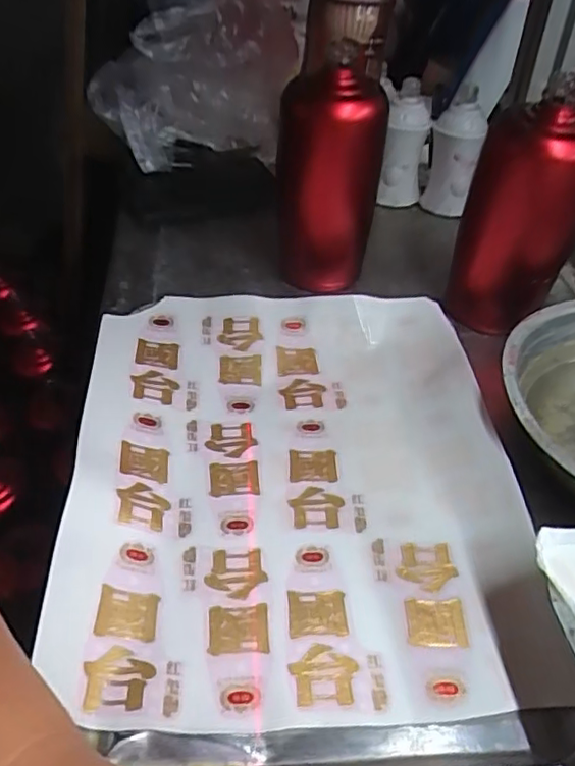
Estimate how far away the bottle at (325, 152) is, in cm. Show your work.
Opposite edges: (341, 41), (322, 294)
Physical size ~ 21.5 cm
Size in the image = sqrt((341 - 322)**2 + (294 - 41)**2) = 254 px
Focal length ~ 610 px
Depth = focal length * physical size / size in the image = 610 * 21.5 / 254 = 51.6 cm
